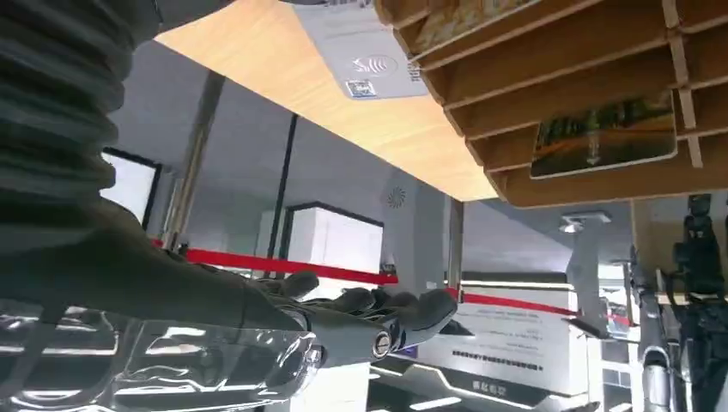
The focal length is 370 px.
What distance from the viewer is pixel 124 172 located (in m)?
2.706

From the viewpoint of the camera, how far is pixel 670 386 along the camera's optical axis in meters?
1.569

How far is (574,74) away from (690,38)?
0.045 metres

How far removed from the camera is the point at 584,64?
6.32 inches

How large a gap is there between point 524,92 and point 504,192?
68mm

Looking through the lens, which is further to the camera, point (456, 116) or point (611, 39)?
point (456, 116)

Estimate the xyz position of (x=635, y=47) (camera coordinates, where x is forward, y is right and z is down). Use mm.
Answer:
(147, 109, -65)

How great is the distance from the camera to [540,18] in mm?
149

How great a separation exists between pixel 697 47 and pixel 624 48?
0.032m

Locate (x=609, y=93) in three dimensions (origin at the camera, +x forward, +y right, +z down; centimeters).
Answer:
(17.3, 11.5, -5.5)

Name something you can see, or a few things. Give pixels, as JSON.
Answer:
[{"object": "card", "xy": [604, 138]}, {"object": "rack", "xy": [567, 77]}, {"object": "sensor", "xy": [360, 51]}]

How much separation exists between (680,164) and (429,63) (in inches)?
5.40

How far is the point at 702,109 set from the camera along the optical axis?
0.164m

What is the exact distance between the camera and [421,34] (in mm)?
165

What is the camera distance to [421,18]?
171 millimetres

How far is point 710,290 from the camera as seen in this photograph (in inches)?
64.61
